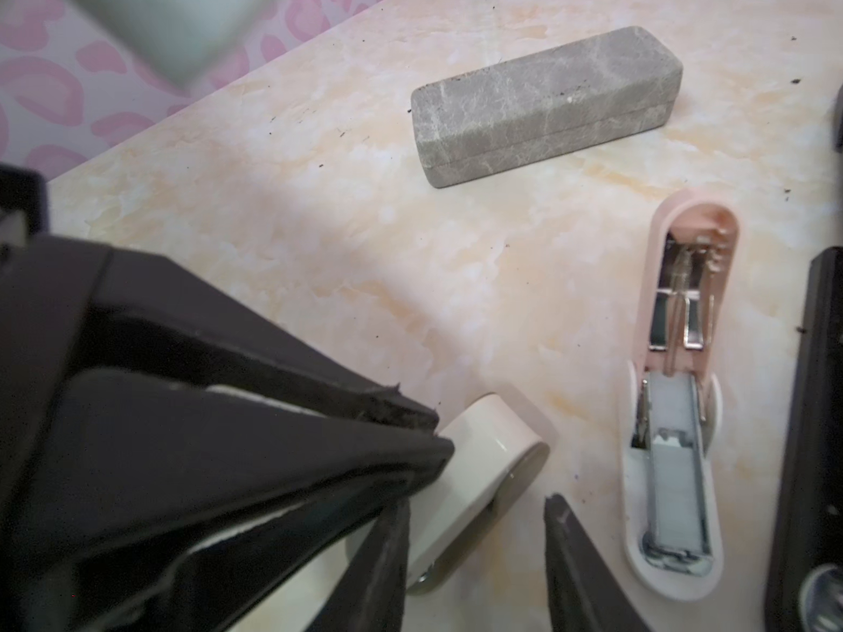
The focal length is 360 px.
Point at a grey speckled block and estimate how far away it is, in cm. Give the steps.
Position in the image: (558, 101)
Edges: (416, 141), (681, 65)
Apparent size = sqrt((681 - 416)**2 + (141 - 65)**2) = 276 px
Real size ~ 15.6 cm
Distance from the camera = focal length * real size / apparent size = 360 * 15.6 / 276 = 20.3 cm
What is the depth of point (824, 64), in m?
0.237
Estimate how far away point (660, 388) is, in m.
0.123
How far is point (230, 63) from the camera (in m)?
0.479
